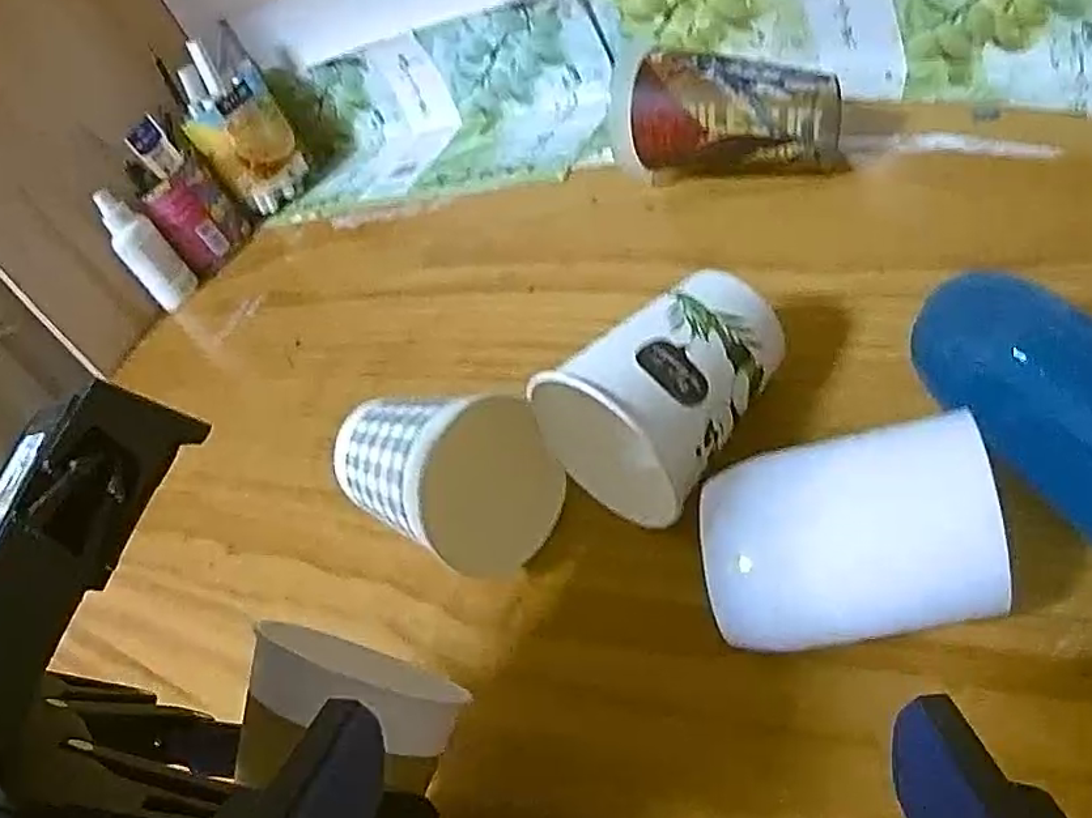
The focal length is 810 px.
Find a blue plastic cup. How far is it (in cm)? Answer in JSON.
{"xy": [1069, 408], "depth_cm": 21.2}
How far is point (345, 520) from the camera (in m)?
0.372
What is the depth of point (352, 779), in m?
0.098
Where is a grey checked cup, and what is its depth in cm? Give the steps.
Location: (447, 480)
Edge pixels: (443, 399), (456, 571)
Span in pixels = √((456 - 443)² + (571 - 399)²) = 172 px
Actual span ≈ 6.3 cm
Depth = focal length × actual span / span in pixels = 810 × 6.3 / 172 = 29.7 cm
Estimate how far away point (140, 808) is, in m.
0.133
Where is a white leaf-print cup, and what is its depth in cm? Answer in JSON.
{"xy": [663, 401], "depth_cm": 26.7}
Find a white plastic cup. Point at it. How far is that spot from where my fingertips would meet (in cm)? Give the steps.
Where the fingertips would meet: at (649, 716), depth ≈ 12.9 cm
White plastic cup: at (859, 532), depth ≈ 22.0 cm
Forward = object depth - fingertip depth = 22.0 - 12.9 = 9.1 cm
Right of the fingertips ≈ 6.0 cm
Down from the fingertips ≈ -2.6 cm
Straight-line distance = √(forward² + right² + down²) = √(9.1² + 6.0² + (-2.6)²) = 11.2 cm
